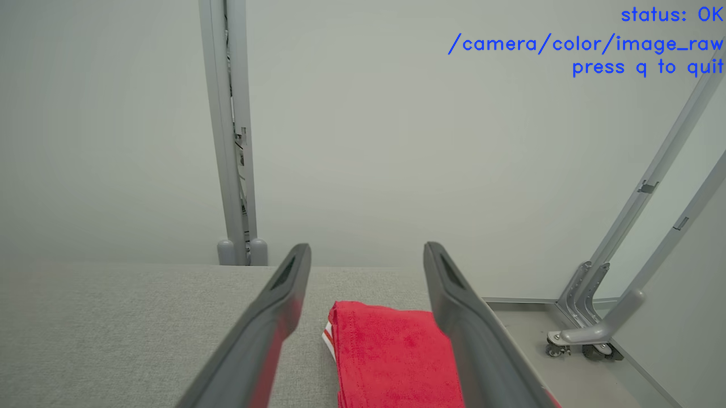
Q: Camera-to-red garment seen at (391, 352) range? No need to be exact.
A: The camera is 25 cm from the red garment seen at (391, 352).
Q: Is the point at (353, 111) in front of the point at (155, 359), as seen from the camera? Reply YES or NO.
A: NO
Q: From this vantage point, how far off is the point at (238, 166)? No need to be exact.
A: About 60 cm from the camera.
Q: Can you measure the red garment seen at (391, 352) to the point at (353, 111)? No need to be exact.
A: approx 47 cm
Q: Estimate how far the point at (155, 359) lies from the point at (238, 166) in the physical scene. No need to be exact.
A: approx 43 cm
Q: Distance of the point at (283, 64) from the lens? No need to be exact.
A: Looks like 51 cm.
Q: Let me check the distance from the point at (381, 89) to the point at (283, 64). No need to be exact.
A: Estimated: 19 cm.
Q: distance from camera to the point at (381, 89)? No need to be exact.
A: It's about 54 cm away.
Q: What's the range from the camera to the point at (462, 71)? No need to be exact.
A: Its depth is about 54 cm.
